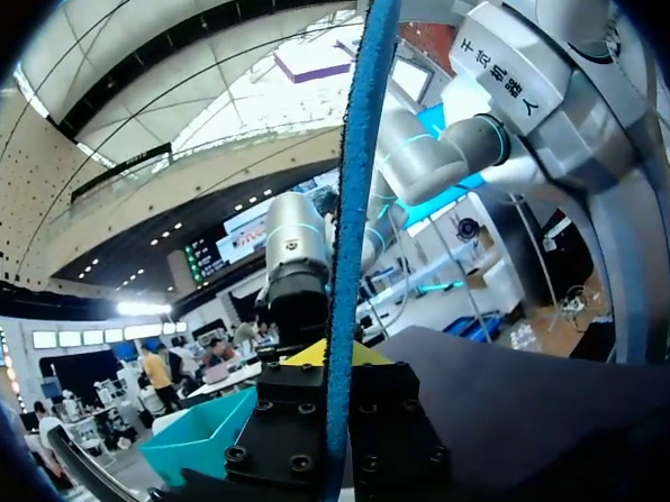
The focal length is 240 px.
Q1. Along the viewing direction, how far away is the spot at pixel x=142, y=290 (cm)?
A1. Approx. 549 cm

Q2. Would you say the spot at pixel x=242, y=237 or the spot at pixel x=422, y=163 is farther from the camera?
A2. The spot at pixel x=242, y=237

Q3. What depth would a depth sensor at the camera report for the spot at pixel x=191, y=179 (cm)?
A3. Approx. 493 cm

